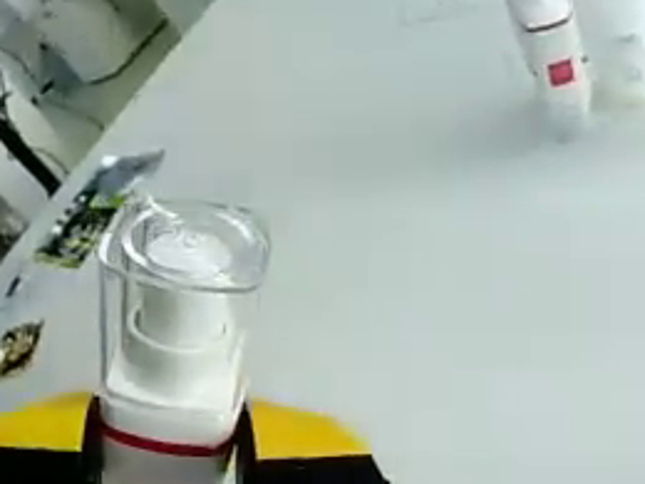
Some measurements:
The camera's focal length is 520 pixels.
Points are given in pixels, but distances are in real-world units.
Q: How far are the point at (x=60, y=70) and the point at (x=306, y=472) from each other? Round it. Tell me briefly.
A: About 432 cm, straight-line.
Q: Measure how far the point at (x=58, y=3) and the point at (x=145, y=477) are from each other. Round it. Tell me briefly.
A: Just about 373 cm.
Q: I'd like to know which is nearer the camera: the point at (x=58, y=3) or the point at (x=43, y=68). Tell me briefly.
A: Looks like the point at (x=58, y=3).
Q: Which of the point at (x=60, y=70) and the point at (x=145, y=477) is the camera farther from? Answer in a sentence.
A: That's the point at (x=60, y=70).
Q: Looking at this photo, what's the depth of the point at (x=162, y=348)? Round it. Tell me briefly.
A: About 9 cm.
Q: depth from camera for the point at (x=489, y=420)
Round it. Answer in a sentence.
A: The point at (x=489, y=420) sits about 22 cm away.
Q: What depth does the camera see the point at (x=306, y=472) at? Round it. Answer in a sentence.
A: It's roughly 8 cm from the lens.
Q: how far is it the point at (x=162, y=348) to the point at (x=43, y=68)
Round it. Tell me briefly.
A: Just about 441 cm.
